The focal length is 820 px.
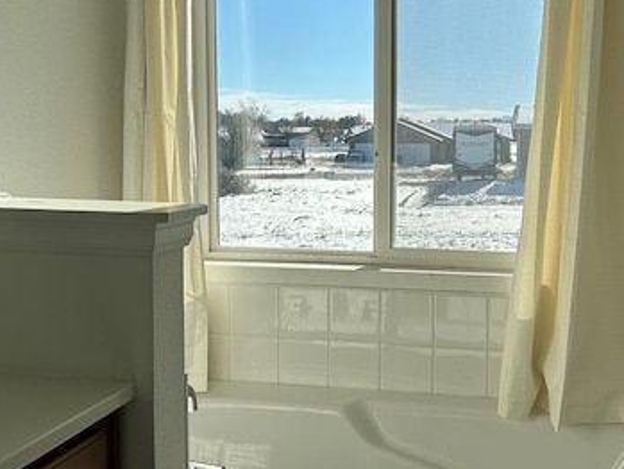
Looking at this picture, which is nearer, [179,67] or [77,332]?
[77,332]

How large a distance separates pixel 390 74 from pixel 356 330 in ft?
2.64

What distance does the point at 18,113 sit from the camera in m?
2.14

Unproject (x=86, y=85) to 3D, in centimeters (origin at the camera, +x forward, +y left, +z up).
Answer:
(245, 67, 44)

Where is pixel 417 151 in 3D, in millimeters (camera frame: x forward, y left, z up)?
(2553, -334, 263)

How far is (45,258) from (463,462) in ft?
4.38

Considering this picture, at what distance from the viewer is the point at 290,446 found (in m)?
2.40

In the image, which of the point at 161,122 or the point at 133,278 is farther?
the point at 161,122

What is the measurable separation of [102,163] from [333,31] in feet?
2.73

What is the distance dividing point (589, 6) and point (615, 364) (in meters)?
0.99

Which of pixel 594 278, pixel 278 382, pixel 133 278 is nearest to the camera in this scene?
pixel 133 278

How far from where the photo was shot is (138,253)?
4.84 feet

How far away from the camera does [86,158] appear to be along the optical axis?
2473 millimetres

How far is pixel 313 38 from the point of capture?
260cm

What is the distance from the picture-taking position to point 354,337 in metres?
2.56

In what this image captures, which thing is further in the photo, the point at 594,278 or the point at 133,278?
the point at 594,278

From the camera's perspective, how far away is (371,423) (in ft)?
7.90

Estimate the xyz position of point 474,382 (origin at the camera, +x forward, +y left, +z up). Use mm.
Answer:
(2469, -495, -447)

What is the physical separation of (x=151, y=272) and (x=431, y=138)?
1.30m

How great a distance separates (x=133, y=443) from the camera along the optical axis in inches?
60.1

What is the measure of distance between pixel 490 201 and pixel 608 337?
54 centimetres

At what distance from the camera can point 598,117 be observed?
2.21 metres

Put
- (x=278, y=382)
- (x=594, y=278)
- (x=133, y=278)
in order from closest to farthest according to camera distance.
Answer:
(x=133, y=278) → (x=594, y=278) → (x=278, y=382)
